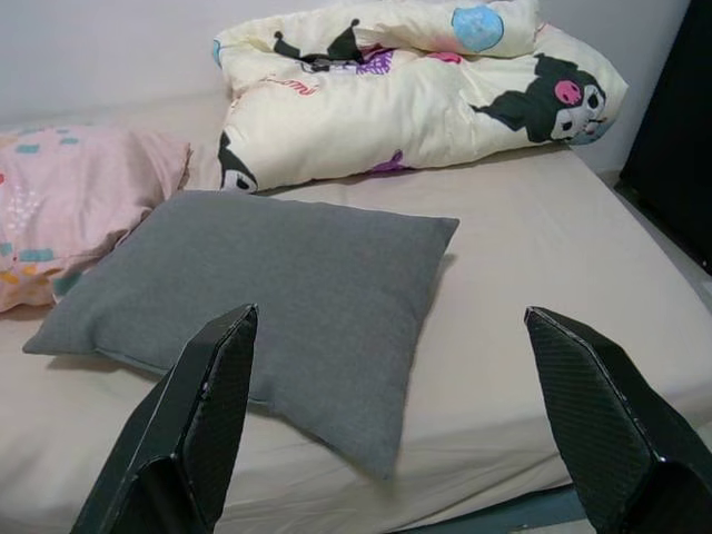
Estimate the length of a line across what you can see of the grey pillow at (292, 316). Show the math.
Real size ≈ 36.5 cm
Edge pixels: (96, 265), (415, 348)
Size in the image = √((415 - 96)² + (348 - 265)²) = 330 px
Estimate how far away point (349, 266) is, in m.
0.452
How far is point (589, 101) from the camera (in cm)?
71.4
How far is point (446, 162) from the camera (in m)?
0.745
